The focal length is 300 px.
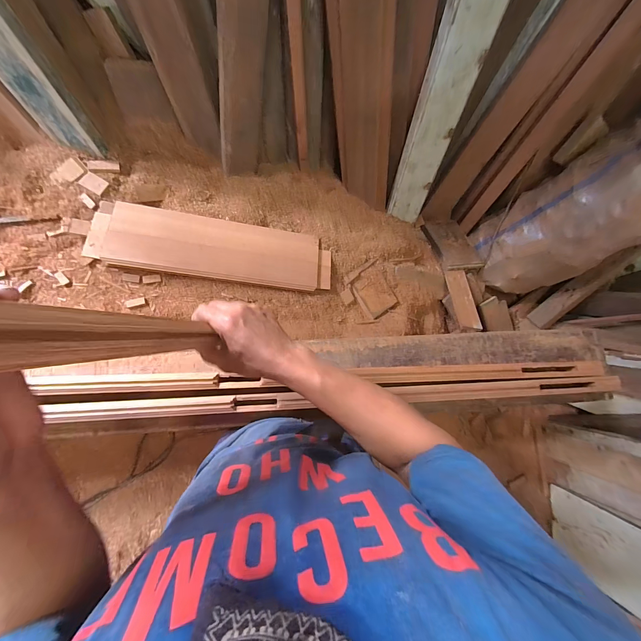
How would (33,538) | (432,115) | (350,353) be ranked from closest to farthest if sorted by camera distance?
(33,538) < (350,353) < (432,115)

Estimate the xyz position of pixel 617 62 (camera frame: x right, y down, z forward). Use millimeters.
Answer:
(953, -829, 965)

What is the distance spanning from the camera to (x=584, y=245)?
1.04 meters

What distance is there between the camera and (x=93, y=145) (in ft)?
2.94

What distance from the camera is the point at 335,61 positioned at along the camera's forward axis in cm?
81.7

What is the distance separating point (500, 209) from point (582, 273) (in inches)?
15.50

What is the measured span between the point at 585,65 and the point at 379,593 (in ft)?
4.09

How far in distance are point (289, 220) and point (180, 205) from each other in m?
0.35

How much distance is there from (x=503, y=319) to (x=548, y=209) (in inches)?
18.28

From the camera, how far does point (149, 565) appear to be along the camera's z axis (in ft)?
0.80

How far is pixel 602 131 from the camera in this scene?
105.2 centimetres

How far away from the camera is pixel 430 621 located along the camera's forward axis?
181 millimetres

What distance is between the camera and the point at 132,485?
1.28 m

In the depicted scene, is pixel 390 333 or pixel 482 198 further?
pixel 482 198

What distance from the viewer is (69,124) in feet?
2.76

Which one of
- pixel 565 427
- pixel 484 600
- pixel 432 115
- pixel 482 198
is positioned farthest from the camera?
pixel 565 427

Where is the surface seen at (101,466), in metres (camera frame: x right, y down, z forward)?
(-0.919, 0.614, 1.265)

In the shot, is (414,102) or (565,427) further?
(565,427)

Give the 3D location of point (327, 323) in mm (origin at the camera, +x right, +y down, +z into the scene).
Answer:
(23, 11, 998)

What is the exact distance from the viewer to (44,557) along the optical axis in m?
0.25

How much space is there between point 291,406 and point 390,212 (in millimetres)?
921

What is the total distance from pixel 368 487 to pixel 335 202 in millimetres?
1030

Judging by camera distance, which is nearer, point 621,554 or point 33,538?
point 33,538
